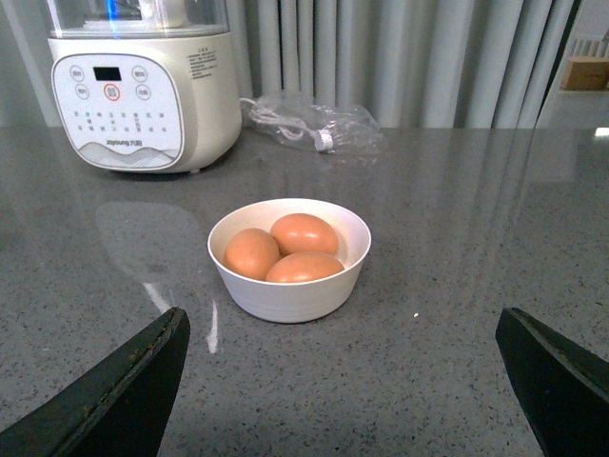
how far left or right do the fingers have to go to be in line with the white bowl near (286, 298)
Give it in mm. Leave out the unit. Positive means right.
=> -20
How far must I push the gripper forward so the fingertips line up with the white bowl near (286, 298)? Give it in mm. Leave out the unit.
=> 109
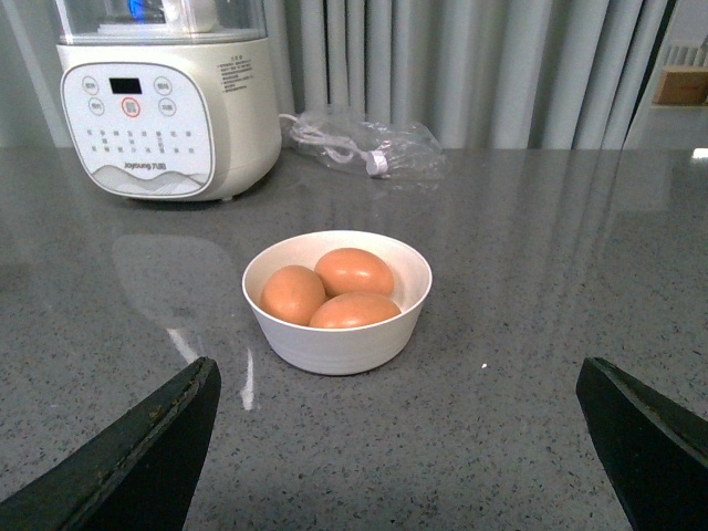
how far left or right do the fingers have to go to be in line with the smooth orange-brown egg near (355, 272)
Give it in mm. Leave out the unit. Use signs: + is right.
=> -8
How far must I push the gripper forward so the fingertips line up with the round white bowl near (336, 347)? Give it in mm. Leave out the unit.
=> 110
